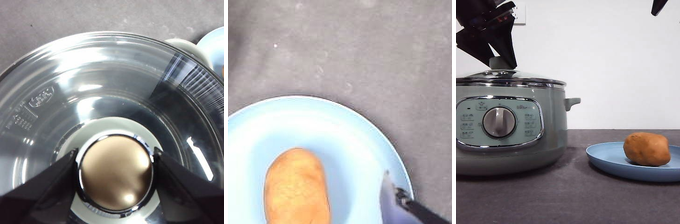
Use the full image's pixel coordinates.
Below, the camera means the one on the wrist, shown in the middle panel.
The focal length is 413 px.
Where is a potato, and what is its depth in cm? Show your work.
Position in the image: (298, 206)
Opposite edges: (265, 208), (329, 202)
Apparent size = sqrt((329 - 265)**2 + (208 - 202)**2) = 64 px
Physical size ~ 4.9 cm
Distance from the camera = focal length * physical size / apparent size = 413 * 4.9 / 64 = 31.6 cm
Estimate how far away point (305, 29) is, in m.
0.439
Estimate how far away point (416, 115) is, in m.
0.393
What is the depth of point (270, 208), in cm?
31.6
